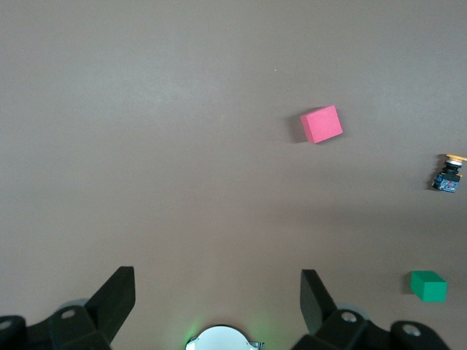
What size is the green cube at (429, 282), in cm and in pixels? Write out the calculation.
True size ~ 7.0 cm
Opposite edges: (429, 270), (429, 301)
Apparent size = 301 - 270 = 31 px
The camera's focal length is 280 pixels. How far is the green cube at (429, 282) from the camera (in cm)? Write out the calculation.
Depth = focal length * true size / apparent size = 280 * 7.0 / 31 = 63.2 cm
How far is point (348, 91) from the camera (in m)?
0.604
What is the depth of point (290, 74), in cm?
60.2
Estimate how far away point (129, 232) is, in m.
0.687
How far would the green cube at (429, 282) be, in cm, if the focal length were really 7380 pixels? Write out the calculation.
Depth = focal length * true size / apparent size = 7380 * 7.0 / 31 = 1666.5 cm
